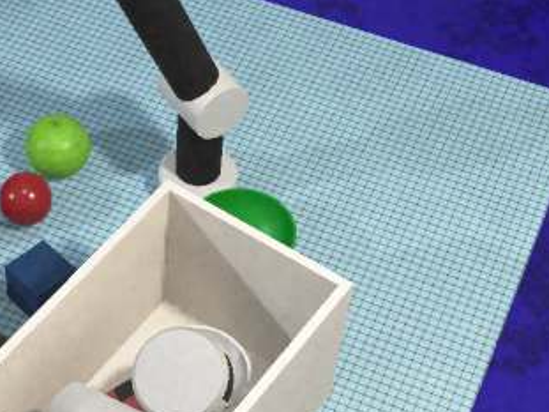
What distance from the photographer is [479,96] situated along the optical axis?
5.580ft

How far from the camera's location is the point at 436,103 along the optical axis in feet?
5.54

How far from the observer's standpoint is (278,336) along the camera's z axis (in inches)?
55.04

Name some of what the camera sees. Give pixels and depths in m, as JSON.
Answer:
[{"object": "ball", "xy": [25, 198], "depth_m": 1.483}, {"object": "cube", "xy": [36, 276], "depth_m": 1.419}]

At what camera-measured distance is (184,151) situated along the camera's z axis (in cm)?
150.0

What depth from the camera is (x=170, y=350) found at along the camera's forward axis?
126.2 centimetres
